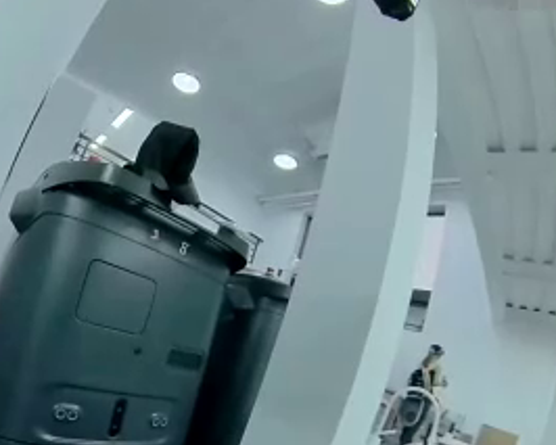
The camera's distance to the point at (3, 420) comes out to 36cm.
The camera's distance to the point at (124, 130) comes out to 636cm.
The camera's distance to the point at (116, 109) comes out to 622cm.
